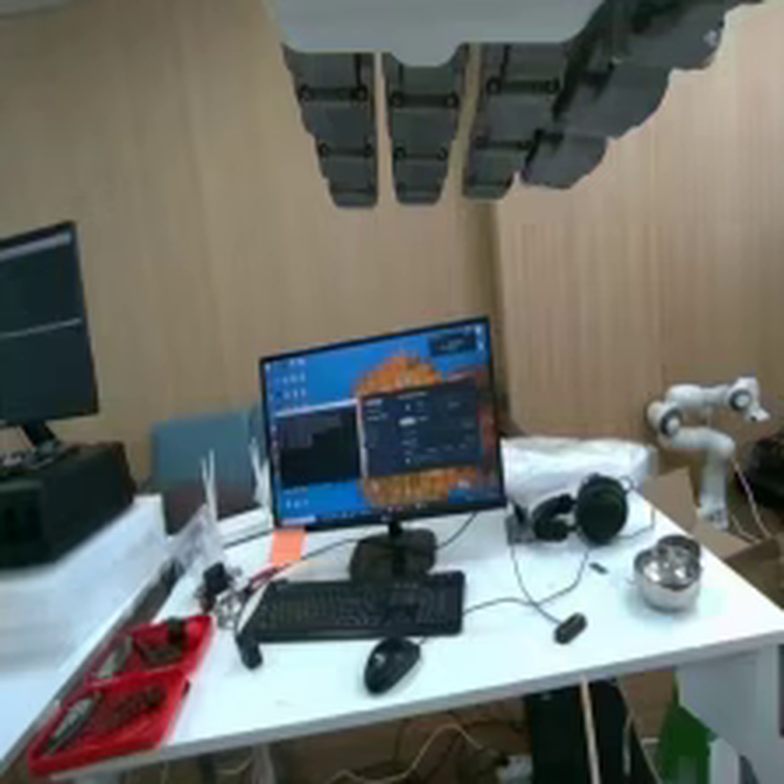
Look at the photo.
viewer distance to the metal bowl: 83 cm
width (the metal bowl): 10 cm
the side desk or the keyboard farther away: the keyboard
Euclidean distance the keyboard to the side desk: 29 cm
